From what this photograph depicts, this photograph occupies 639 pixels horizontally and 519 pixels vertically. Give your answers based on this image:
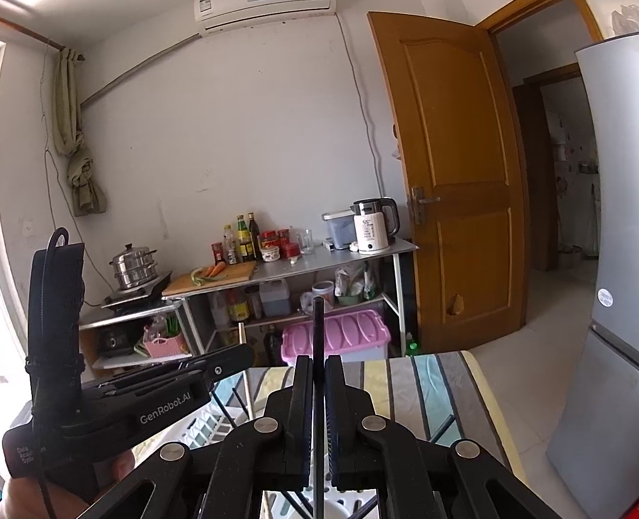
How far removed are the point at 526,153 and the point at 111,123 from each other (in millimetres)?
3360

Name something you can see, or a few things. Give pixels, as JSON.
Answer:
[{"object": "black chopstick", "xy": [317, 401]}]

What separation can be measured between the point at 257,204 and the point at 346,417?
167.1cm

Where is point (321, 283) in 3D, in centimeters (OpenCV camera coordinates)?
(1.0, 13.8, 174.1)

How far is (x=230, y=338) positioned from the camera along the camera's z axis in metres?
1.654

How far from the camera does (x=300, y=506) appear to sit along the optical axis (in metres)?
0.232

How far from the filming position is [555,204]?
2373mm

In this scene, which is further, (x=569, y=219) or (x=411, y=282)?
(x=569, y=219)

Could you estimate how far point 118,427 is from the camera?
0.296 ft

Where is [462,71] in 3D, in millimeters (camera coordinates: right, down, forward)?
(765, -1035, 1263)

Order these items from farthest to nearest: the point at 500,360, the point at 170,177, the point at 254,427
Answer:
the point at 170,177 → the point at 500,360 → the point at 254,427

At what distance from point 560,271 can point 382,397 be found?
3086 mm

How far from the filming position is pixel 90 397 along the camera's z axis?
96mm

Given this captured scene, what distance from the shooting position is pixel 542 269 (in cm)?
246.4

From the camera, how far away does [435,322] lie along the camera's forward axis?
1550mm

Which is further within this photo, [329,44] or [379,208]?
[329,44]

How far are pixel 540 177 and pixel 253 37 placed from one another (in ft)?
8.953

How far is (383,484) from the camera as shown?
2.37 inches
